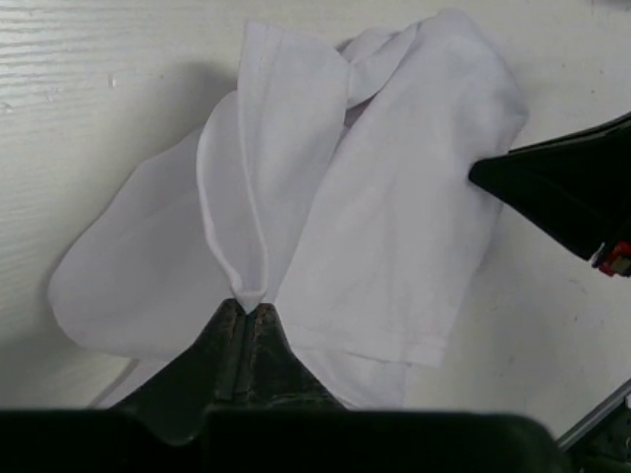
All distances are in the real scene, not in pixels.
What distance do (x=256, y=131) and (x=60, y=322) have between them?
0.113m

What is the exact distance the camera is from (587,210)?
0.311 meters

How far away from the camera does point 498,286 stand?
0.445m

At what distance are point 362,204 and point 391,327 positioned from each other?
7.4cm

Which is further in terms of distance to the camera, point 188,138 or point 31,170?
point 188,138

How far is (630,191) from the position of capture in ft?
0.967

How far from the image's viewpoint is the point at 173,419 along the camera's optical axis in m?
0.073

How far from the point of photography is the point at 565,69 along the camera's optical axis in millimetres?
474

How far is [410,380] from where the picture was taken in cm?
39.0

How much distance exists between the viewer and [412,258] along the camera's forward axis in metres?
0.321

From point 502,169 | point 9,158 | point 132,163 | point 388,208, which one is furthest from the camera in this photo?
point 502,169

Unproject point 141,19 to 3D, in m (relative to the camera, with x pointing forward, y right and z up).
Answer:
(0.245, -0.076, 0.094)

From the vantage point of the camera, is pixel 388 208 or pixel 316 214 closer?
pixel 316 214

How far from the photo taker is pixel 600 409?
1.924 ft

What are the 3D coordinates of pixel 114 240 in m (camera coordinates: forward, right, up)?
(0.239, -0.085, -0.002)

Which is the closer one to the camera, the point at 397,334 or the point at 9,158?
the point at 9,158

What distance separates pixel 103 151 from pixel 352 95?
0.373ft

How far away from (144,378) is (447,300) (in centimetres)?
18.3

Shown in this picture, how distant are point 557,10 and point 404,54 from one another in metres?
0.230

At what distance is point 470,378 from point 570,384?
0.157 metres

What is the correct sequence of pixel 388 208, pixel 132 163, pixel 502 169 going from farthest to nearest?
pixel 502 169
pixel 388 208
pixel 132 163

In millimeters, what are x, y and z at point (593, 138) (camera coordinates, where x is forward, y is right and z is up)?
(302, 140, 49)

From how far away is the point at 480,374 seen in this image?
443mm
